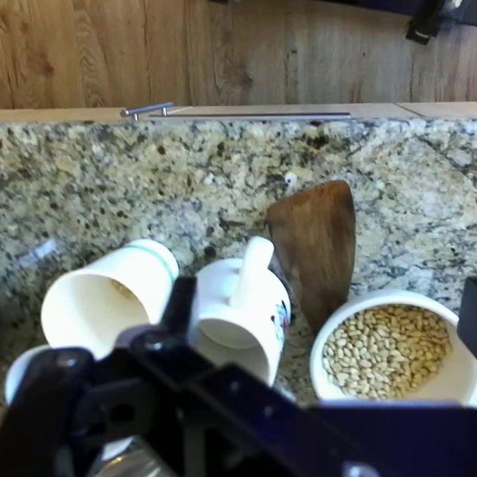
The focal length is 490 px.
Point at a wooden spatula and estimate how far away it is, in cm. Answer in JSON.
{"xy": [313, 216], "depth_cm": 40.8}
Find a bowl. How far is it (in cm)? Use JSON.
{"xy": [452, 386], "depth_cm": 39.1}
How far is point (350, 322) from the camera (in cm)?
40.5
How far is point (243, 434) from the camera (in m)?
0.081
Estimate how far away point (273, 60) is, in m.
1.177
